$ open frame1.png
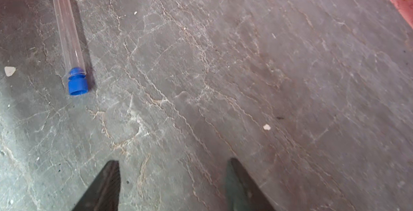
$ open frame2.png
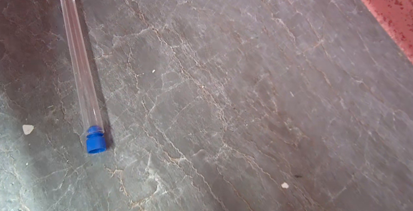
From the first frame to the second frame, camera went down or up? Up.
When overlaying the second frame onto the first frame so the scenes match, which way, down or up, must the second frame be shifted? Up.
